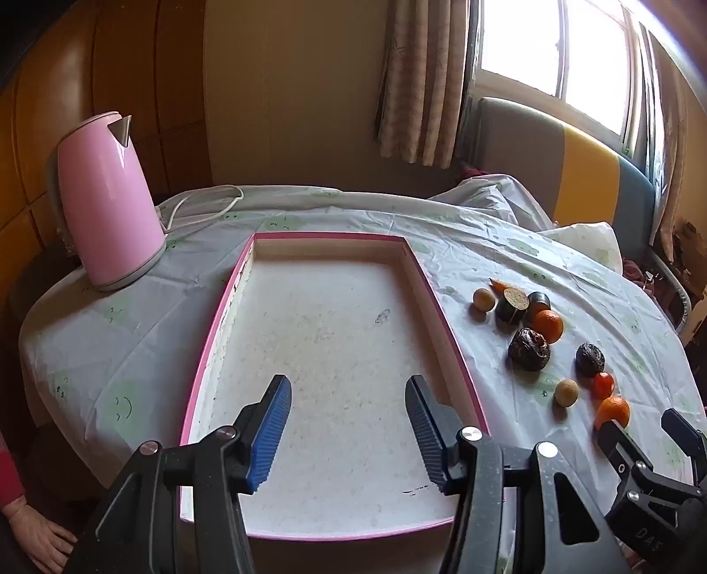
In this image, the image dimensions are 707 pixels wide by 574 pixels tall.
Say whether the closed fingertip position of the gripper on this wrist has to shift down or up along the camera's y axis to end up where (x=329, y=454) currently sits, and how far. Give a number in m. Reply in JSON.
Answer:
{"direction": "down", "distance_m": 0.061}

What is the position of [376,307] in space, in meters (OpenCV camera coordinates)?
(0.028, -0.001, 0.268)

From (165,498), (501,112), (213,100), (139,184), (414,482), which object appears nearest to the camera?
(165,498)

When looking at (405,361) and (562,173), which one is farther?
(562,173)

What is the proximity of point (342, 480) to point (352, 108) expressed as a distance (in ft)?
4.503

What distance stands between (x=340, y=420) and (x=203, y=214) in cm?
43.7

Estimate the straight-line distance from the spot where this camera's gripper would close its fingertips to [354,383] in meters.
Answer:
0.076

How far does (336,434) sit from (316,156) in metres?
1.384

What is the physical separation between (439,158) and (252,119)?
1.019 m

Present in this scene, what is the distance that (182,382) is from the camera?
190 mm

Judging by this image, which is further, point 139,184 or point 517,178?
point 517,178

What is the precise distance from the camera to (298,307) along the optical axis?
0.260m

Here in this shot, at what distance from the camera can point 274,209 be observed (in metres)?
0.437

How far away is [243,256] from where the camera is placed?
0.898ft

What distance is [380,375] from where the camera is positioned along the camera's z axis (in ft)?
0.690

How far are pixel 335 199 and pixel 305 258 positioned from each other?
0.181 metres

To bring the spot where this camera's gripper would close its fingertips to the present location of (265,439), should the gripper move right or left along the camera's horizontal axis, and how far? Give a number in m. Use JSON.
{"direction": "left", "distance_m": 0.026}

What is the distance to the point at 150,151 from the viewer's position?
896 millimetres

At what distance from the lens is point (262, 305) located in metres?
0.258

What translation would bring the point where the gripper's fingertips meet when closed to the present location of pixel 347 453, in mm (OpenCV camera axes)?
(0, 61, 30)

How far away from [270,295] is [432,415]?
0.220 m

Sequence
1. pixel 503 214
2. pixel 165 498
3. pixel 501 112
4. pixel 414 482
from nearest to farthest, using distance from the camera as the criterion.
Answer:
pixel 165 498 → pixel 414 482 → pixel 503 214 → pixel 501 112

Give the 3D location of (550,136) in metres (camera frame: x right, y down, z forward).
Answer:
(0.833, -0.708, 0.705)

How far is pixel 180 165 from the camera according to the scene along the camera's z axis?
1.152 meters

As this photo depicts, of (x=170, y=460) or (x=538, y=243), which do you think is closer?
(x=170, y=460)

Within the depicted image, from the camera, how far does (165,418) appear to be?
16.5cm

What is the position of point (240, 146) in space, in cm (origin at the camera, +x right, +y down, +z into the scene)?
(-62.3, -94.3, 129.2)
